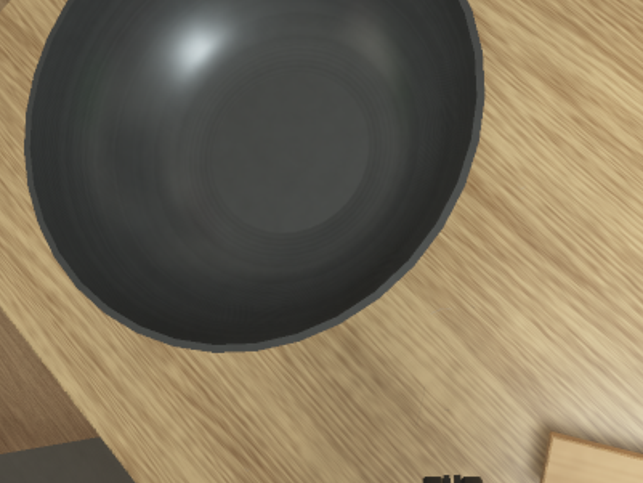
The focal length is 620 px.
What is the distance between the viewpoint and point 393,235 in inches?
10.47

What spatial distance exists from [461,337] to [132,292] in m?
0.144

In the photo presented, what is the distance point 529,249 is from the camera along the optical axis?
266 mm

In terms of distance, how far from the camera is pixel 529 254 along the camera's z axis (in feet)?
0.872

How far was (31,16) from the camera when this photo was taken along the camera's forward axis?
1.245 feet

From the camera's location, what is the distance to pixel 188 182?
1.049 ft

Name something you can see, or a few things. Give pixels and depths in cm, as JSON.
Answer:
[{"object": "bowl", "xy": [254, 117], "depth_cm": 31.8}, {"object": "block", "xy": [608, 478], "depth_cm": 22.2}]

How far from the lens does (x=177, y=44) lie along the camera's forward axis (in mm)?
319

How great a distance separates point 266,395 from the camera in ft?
0.959

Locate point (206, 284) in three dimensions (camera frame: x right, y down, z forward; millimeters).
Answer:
(-52, 20, 289)

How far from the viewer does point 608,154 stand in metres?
0.263

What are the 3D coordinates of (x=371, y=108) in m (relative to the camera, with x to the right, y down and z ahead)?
(0.024, -0.063, 0.298)
